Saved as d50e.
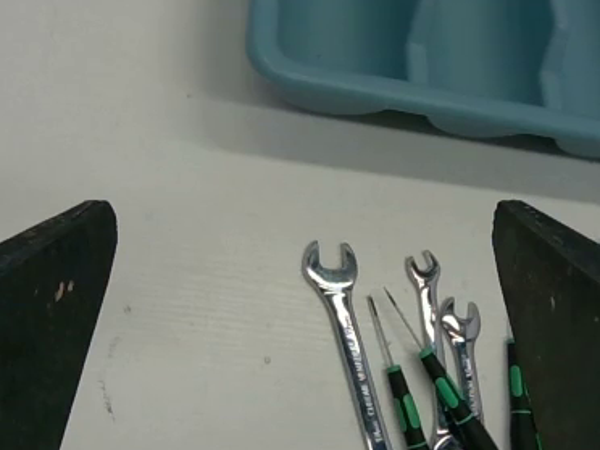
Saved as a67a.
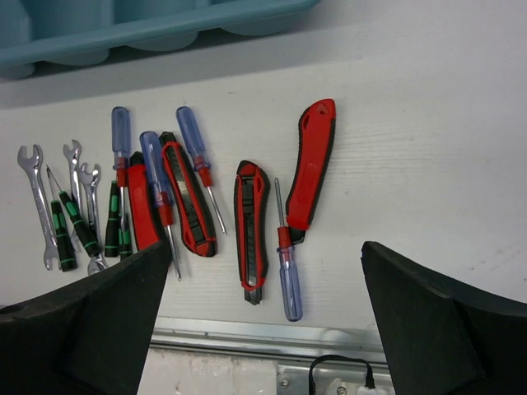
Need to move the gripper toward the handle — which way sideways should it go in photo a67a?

Left

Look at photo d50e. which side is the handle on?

Right

